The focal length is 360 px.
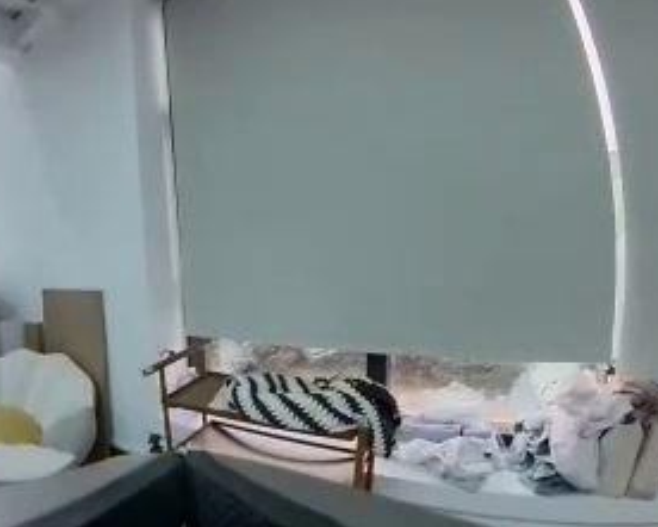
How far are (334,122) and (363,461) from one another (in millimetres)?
1148

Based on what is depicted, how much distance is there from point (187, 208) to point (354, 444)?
1.245m

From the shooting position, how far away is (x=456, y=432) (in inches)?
50.97

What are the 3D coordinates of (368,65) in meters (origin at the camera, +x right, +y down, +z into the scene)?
(0.181, -0.728, 1.325)

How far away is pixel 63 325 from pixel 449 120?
211.6 cm

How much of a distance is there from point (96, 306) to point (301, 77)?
1462mm

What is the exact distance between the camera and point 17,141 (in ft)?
5.696

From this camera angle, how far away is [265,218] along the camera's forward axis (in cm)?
149.2

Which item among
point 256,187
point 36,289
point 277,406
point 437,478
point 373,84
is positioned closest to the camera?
point 277,406

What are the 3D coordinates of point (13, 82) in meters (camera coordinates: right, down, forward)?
(-2.070, -1.368, 1.727)

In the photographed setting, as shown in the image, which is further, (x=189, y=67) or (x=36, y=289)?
(x=36, y=289)

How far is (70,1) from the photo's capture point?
56.63 inches

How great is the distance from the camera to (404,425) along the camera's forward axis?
54.76 inches

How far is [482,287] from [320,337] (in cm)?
61.7

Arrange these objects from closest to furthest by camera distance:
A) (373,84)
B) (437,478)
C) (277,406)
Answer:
(277,406)
(437,478)
(373,84)

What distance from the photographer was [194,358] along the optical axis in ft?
5.291

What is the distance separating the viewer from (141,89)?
145.0cm

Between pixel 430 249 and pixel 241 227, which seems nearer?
pixel 430 249

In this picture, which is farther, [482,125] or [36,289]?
[36,289]

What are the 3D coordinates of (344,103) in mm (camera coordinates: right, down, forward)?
(82, -599, 1366)

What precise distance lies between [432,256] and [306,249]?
1.528ft

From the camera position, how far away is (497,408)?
1.451 meters

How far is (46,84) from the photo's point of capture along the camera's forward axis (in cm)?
161.5
